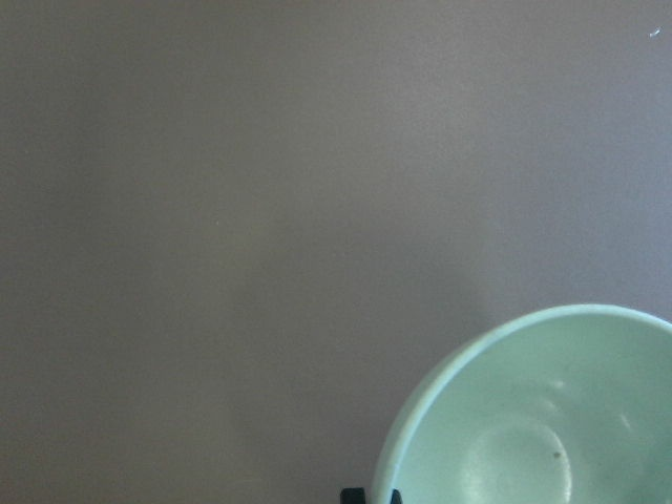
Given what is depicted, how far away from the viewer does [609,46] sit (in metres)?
0.306

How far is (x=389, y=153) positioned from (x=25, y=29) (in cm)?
20.8

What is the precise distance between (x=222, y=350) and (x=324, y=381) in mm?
53

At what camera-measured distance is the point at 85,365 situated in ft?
0.755

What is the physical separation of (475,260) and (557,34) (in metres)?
0.159

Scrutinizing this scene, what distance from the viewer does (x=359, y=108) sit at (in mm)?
276

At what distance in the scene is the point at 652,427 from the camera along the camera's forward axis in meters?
0.192

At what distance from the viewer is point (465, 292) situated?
0.855ft

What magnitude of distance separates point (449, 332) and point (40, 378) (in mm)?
200

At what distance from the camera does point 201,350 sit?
0.238 metres

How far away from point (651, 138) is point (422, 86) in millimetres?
145

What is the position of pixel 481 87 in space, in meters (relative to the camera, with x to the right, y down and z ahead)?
(0.086, -0.099, 0.288)

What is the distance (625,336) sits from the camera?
0.190 metres

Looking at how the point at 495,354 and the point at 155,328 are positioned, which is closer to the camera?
the point at 495,354

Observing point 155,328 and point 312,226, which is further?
point 312,226

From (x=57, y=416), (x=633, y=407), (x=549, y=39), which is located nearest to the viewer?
(x=633, y=407)

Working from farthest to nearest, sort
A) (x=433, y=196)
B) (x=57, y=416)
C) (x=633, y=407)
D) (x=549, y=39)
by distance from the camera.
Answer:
(x=549, y=39)
(x=433, y=196)
(x=57, y=416)
(x=633, y=407)

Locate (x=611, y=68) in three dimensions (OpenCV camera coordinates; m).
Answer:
(0.171, -0.116, 0.303)

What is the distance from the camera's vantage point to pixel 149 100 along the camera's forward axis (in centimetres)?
26.2

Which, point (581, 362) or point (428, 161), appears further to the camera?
point (428, 161)

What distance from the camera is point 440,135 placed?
27.9 centimetres

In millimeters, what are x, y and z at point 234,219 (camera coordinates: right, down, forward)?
(-53, -18, 254)

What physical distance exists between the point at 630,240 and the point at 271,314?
0.681 ft
